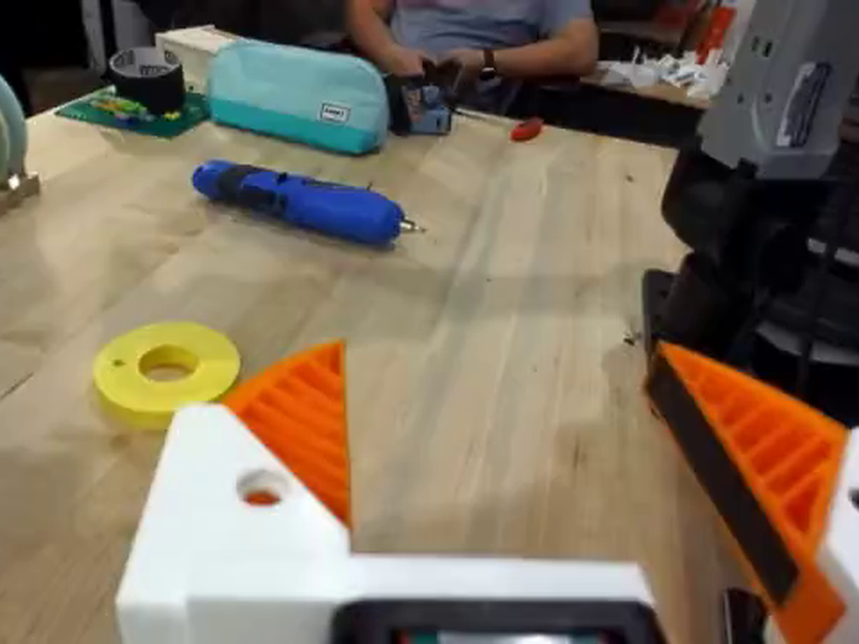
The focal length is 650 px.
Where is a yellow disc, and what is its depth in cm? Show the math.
Position in the image: (181, 346)
Edges: (105, 403), (223, 336)
Apparent span = √((223 - 105)² + (403 - 336)²) = 136 px
Physical span ≈ 8.8 cm
Distance = focal length × physical span / apparent span = 650 × 8.8 / 136 = 42.1 cm
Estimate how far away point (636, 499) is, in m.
0.374
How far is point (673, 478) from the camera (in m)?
0.392
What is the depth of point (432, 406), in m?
0.422
